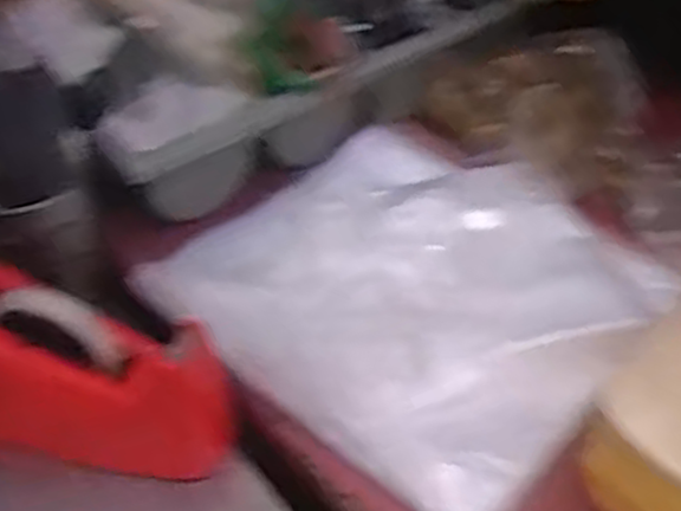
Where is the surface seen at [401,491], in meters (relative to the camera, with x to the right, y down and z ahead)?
(0.038, 0.145, 0.578)

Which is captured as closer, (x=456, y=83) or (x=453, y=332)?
(x=453, y=332)

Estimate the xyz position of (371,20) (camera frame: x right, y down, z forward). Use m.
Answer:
(0.028, -0.207, 0.829)

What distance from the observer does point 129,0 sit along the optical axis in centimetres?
90.1

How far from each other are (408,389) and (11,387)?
26.5 centimetres

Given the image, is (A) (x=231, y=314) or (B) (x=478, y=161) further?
(B) (x=478, y=161)

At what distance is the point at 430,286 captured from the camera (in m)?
0.682

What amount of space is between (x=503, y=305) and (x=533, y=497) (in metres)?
0.155

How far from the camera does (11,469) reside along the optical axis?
25.44 inches

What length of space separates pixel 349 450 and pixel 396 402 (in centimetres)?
4.4

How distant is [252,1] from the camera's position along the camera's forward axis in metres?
0.894

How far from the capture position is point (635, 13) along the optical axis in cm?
88.9

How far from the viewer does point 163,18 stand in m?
0.914

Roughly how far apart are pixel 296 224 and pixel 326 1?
0.239 metres

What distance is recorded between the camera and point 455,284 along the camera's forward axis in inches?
26.95

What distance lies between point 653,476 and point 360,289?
0.247 meters

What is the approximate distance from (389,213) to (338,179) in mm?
63

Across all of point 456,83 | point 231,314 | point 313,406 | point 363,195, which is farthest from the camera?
point 456,83

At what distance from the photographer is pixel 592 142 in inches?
31.97

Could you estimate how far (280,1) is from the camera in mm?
860

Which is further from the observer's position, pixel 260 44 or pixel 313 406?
pixel 260 44

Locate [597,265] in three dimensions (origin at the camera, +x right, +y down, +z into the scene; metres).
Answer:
(0.187, 0.007, 0.684)

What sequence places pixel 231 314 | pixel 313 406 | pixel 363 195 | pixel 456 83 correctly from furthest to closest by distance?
pixel 456 83
pixel 363 195
pixel 231 314
pixel 313 406
